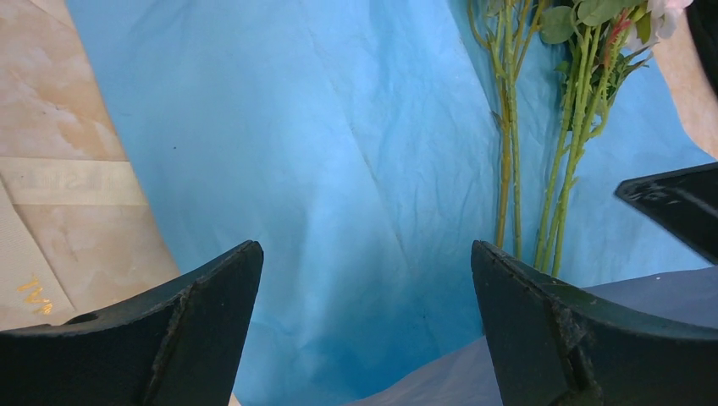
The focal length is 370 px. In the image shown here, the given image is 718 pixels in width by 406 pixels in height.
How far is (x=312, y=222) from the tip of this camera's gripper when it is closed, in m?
0.10

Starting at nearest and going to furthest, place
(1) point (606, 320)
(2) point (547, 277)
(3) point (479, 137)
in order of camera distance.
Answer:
(1) point (606, 320), (2) point (547, 277), (3) point (479, 137)

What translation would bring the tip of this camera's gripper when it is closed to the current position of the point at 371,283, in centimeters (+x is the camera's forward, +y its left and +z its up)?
(10.3, -0.4, -3.6)

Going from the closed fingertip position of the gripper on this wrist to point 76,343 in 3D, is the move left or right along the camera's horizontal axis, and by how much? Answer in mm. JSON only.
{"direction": "left", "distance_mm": 44}

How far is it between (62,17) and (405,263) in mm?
257

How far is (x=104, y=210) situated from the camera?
0.657 feet

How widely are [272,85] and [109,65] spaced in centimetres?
9.3

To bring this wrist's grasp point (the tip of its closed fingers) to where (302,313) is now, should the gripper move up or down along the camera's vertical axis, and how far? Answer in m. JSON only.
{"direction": "down", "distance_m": 0.051}

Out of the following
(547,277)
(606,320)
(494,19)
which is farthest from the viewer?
(494,19)

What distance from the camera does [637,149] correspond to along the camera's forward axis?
0.39 meters

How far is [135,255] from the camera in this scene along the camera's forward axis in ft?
0.67

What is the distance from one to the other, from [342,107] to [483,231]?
0.480 feet

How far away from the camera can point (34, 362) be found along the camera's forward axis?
1.94 inches

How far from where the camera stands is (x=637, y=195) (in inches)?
9.70

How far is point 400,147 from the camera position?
0.903ft

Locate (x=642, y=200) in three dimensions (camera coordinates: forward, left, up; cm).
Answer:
(24.4, -18.7, 0.2)

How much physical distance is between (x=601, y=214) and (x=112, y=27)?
16.39 inches

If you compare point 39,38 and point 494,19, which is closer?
point 39,38

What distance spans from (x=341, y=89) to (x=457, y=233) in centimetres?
13.9

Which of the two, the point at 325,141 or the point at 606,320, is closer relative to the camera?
the point at 606,320

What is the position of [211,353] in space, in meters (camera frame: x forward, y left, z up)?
(0.102, 0.043, -0.042)

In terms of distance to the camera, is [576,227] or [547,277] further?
[576,227]

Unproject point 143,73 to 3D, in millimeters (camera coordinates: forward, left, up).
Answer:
(216, 132, 78)

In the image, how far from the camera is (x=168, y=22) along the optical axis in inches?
8.89

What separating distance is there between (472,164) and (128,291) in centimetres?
25.1

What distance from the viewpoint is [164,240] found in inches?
8.23

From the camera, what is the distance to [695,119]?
0.43m
